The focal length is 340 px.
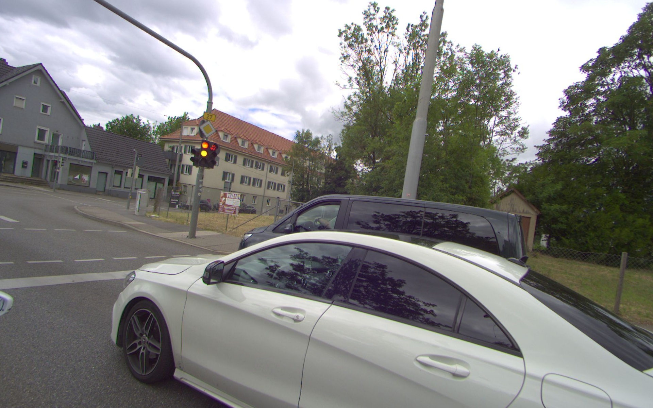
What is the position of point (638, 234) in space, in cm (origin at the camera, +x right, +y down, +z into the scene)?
(1756, 116, 1898)

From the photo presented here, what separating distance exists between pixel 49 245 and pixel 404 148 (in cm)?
971

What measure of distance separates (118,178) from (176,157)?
11.4 meters

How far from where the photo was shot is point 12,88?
33209 millimetres

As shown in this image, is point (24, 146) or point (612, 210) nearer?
point (612, 210)

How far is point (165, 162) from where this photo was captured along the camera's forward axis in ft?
148

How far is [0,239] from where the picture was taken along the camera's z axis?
7.37 m

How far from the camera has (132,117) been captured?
162 feet

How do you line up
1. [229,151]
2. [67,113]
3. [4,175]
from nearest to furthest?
[4,175] → [67,113] → [229,151]

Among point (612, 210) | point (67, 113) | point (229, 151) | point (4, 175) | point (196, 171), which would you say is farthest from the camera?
point (229, 151)

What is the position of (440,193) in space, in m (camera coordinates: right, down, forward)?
(3.49, -0.59, 10.41)

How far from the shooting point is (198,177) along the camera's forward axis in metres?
48.7

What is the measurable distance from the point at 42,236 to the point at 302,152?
35088 millimetres

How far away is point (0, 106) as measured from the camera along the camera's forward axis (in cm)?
3261

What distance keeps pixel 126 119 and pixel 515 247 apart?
57.0 meters

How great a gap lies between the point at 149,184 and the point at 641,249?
47280 millimetres

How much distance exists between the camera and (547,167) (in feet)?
72.5

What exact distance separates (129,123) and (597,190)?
54071 mm

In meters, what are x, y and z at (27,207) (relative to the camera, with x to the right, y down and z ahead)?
(-13.16, -0.23, 14.67)

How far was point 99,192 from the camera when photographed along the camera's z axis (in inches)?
1476

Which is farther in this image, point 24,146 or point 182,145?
point 182,145

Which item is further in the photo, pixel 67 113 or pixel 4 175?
pixel 67 113

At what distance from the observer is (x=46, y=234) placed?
8699 millimetres
